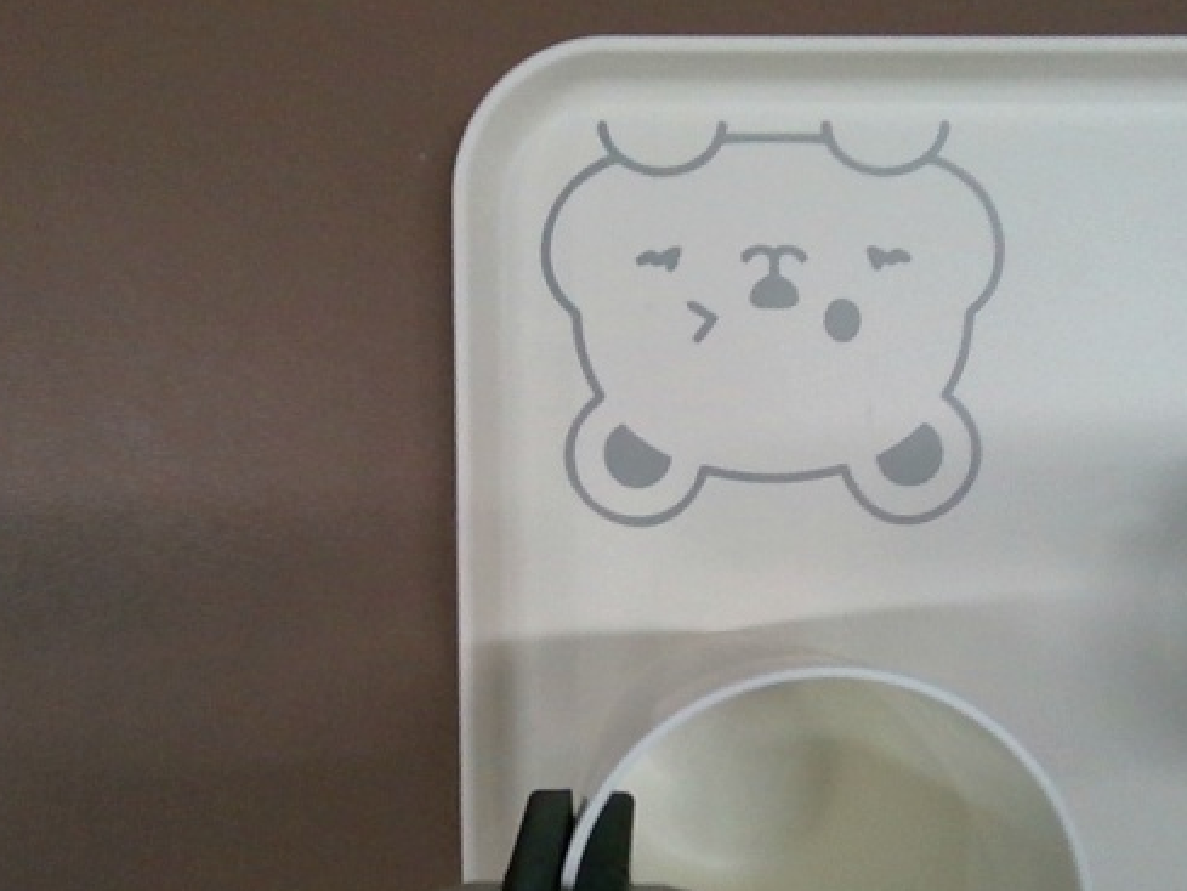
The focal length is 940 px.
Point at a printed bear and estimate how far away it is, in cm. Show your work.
Position in the image: (773, 324)
Edges: (569, 321), (977, 321)
Size in the image = 977 - 569 = 408 px
True size ≈ 9.2 cm
Distance from the camera = focal length · true size / size in the image = 940 · 9.2 / 408 = 21.2 cm
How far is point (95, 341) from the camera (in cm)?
21.6
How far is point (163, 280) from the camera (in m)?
0.215
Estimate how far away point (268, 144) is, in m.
0.214
